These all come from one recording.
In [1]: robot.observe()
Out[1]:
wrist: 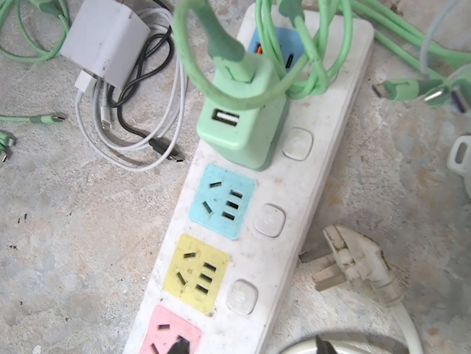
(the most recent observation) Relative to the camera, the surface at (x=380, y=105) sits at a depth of 17.6 centimetres.
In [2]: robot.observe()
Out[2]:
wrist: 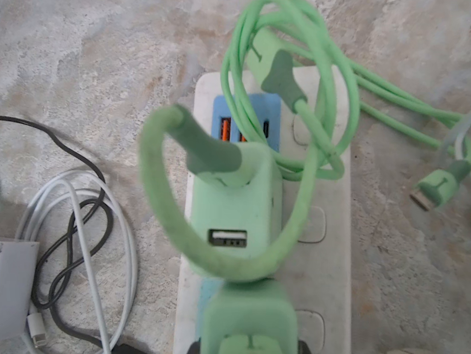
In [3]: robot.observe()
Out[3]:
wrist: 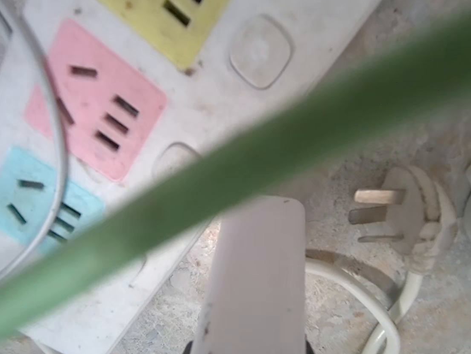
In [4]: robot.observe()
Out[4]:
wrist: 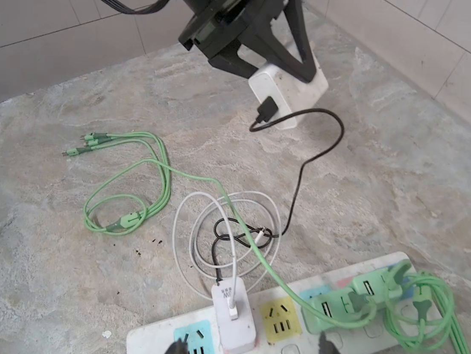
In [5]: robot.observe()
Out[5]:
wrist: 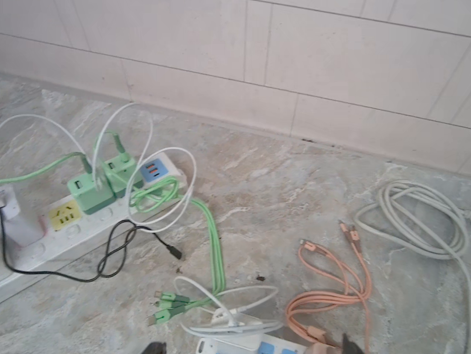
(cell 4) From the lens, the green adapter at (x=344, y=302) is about 23.1 centimetres away.
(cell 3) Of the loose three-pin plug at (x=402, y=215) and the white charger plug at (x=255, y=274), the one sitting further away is the loose three-pin plug.
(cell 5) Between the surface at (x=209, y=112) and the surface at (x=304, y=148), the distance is 20.6 centimetres.
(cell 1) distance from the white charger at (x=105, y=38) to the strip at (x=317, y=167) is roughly 17.7 centimetres
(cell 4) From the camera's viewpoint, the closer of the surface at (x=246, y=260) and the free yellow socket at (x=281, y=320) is the free yellow socket at (x=281, y=320).
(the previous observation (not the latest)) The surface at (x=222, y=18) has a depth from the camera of 22.4 centimetres.
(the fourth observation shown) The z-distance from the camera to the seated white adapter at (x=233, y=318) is 22.3 centimetres.
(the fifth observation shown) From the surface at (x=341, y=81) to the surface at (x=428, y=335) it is 35.6 centimetres.
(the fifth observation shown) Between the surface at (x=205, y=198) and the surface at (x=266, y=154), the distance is 13.4 centimetres.
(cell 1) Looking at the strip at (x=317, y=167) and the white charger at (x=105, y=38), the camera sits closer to the strip.
